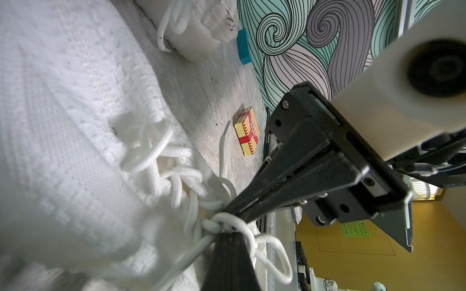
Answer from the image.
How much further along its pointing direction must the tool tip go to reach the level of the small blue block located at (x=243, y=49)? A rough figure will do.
42 centimeters
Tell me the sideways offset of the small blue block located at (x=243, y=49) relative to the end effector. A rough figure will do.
3 centimeters right
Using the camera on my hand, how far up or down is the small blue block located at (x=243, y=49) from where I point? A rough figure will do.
11 centimeters up
